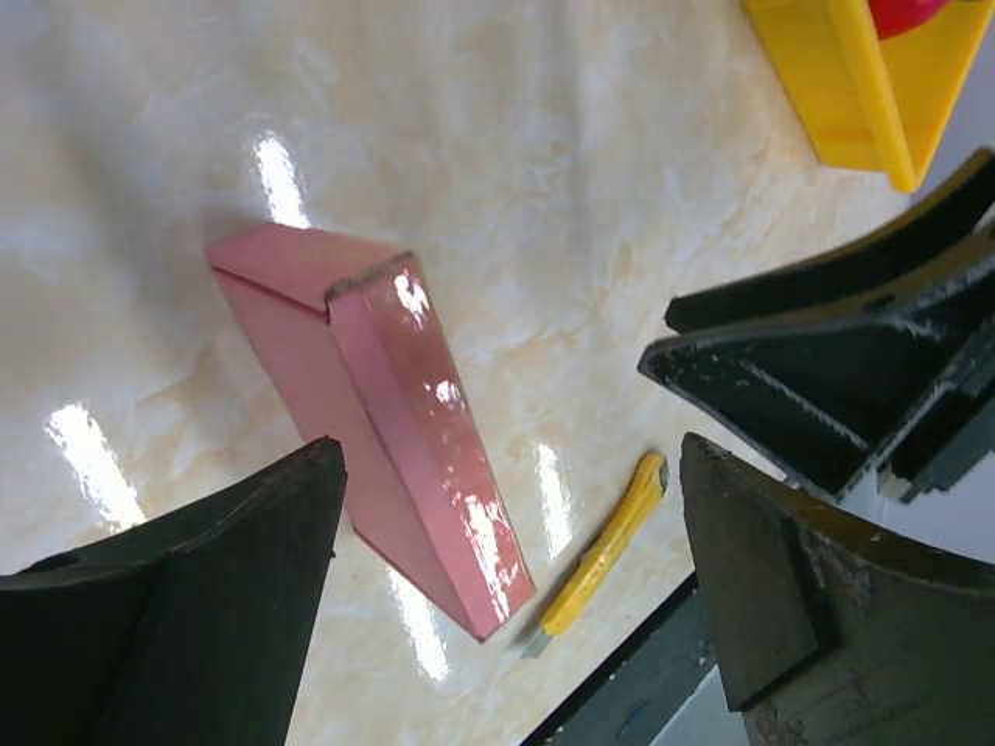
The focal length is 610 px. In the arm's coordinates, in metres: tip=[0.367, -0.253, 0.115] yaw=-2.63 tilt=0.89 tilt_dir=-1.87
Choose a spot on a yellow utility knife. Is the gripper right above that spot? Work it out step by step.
Yellow utility knife: pixel (647, 485)
Spot straight below the gripper: (471, 433)
Error right in the image ≈ 0.199 m
Error up in the image ≈ -0.117 m
Image right, in the arm's axes = (cos(yaw), sin(yaw)) = (cos(-2.63), sin(-2.63)) = (-0.872, -0.490)
Image up, in the arm's axes = (-sin(yaw), cos(yaw)) = (0.490, -0.872)
Move = error right · image right + error up · image up = 0.199 · (-0.872, -0.490) + (-0.117) · (0.490, -0.872) = (-0.231, 0.005) m
New position = tip + move = (0.367, -0.253) + (-0.231, 0.005) = (0.136, -0.248) m
Distance to move = √((-0.231)² + 0.005²) = 0.231 m
Lined up (within 0.02 m)? 0.231 ≥ 0.02, so no
